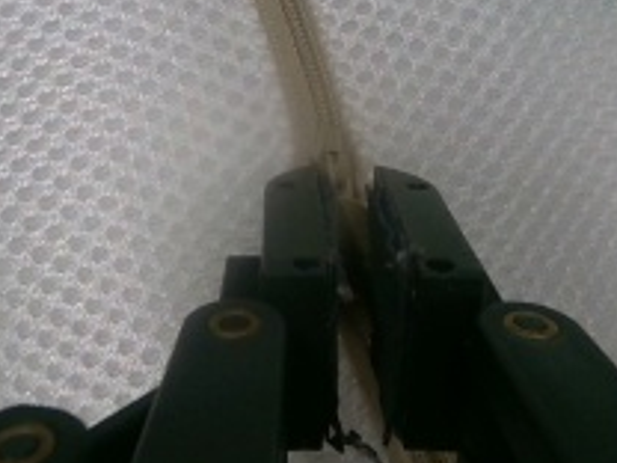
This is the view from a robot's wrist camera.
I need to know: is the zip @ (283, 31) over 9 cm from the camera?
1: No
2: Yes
2: Yes
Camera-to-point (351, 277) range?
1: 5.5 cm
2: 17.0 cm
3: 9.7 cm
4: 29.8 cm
3: 9.7 cm
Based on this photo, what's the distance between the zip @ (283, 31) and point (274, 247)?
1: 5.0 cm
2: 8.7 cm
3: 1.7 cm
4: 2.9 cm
1: 5.0 cm
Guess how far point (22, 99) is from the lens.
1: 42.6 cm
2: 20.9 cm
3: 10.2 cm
3: 10.2 cm
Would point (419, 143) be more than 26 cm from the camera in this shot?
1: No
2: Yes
1: No
